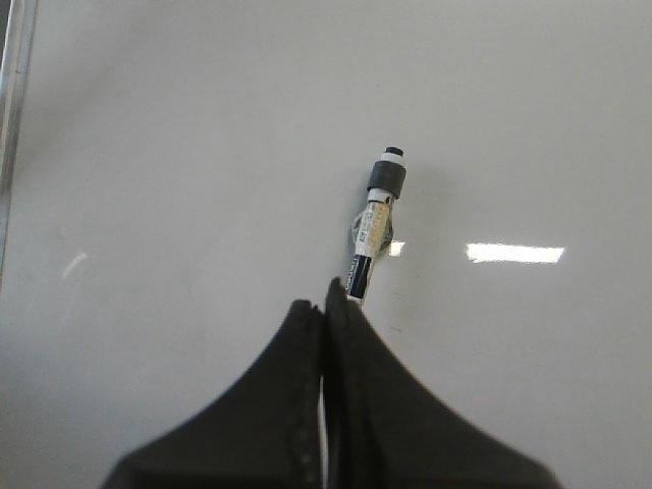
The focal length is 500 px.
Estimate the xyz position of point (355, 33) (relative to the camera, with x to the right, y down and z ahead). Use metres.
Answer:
(0.022, -0.147, 0.391)

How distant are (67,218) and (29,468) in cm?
18.2

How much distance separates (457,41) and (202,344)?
297 millimetres

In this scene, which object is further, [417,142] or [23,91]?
[23,91]

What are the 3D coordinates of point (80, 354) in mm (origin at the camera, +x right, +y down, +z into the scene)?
(-179, 96, 368)

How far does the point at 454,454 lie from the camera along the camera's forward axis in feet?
0.20

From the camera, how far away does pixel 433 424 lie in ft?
0.23

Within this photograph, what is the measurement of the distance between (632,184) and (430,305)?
0.17m

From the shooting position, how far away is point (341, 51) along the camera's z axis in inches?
15.34

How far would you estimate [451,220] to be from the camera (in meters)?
0.36

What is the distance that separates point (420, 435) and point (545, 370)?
0.32 metres

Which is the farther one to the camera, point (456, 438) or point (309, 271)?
point (309, 271)

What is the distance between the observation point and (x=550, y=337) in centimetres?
34.7

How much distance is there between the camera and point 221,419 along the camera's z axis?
0.07 m

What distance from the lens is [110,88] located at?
1.312 feet

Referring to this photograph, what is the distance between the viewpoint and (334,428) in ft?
0.32

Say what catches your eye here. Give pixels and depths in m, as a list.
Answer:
- labelled barrel (374, 223): 0.345 m

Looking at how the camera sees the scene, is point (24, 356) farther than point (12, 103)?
No
